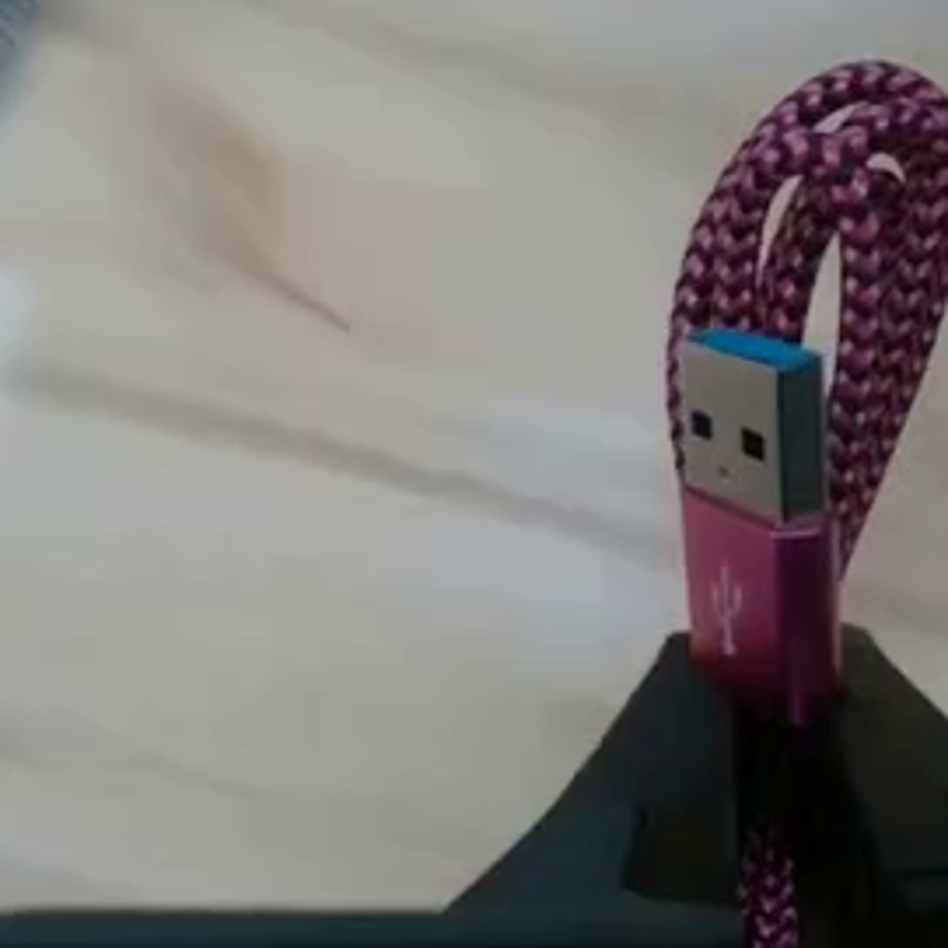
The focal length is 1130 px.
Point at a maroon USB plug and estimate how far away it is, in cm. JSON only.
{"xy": [753, 379], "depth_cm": 8.4}
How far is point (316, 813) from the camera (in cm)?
16.3
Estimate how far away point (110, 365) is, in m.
0.179
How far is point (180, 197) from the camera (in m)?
0.183
